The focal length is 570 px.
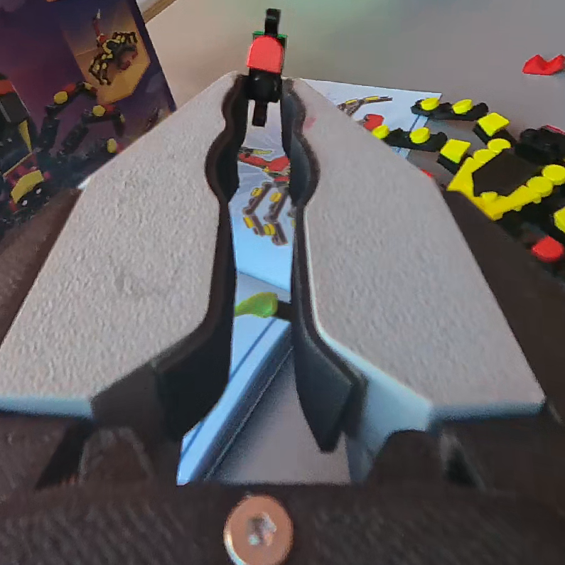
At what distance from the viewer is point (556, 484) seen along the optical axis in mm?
65

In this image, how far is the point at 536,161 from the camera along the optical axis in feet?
0.69

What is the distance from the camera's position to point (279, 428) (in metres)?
0.20

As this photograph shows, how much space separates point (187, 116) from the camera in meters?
0.11

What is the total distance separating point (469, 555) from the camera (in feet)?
0.19

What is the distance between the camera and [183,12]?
1.349 feet
